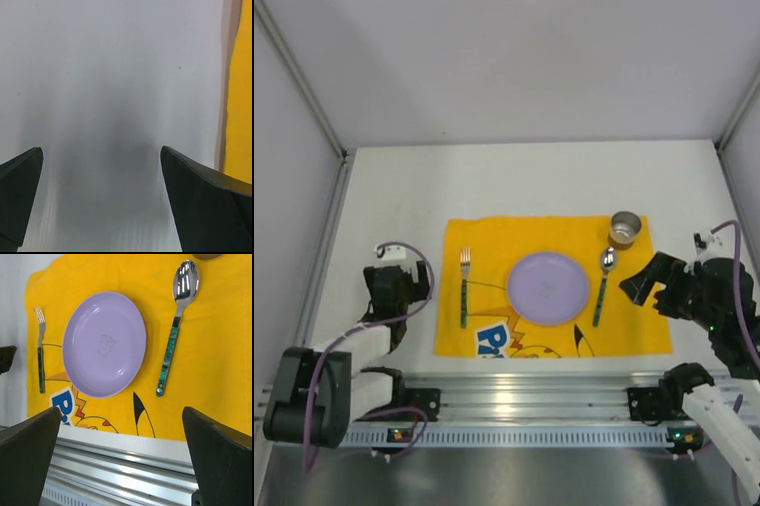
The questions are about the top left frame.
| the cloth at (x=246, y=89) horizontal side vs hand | right |
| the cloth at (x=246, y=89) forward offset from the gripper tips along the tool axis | 1.8 in |
